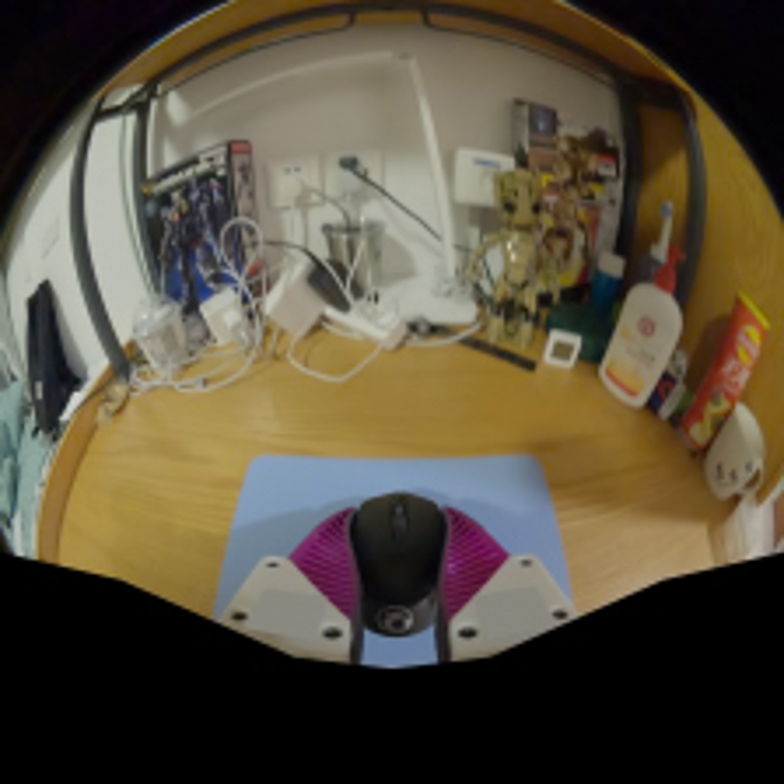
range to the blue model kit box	316 millimeters
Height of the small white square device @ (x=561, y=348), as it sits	40 millimeters
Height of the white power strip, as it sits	42 millimeters
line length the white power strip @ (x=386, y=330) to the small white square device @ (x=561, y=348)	220 millimeters
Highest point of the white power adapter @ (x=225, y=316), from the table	63 millimeters
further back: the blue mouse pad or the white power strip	The white power strip
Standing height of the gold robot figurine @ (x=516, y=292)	217 millimeters
